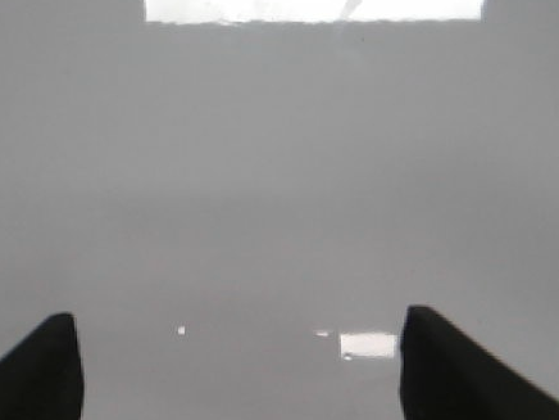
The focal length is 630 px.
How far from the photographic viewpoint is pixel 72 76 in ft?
1.037

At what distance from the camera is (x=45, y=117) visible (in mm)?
314

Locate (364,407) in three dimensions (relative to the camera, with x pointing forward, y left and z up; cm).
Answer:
(31.1, -4.1, -9.5)

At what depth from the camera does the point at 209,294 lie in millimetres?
311

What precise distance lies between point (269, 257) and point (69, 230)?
101mm

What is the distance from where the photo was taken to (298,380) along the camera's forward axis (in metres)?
0.310

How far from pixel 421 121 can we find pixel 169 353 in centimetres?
17.1

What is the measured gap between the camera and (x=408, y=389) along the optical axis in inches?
4.49

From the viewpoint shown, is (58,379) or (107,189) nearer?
(58,379)

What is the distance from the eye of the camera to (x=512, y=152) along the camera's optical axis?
0.322 meters

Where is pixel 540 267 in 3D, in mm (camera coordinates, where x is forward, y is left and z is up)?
(318, -127, -28)

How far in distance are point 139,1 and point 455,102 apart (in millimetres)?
171

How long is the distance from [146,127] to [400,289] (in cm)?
15.1

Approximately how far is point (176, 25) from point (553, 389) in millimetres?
258

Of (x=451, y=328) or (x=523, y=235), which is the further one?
(x=523, y=235)

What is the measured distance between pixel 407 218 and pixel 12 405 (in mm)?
257

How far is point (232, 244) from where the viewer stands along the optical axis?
0.313 m

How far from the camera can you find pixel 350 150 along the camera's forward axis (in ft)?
1.047

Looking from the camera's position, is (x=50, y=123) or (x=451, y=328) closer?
(x=451, y=328)

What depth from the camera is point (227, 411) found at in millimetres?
308

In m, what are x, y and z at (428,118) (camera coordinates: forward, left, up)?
(0.322, -0.076, 0.046)
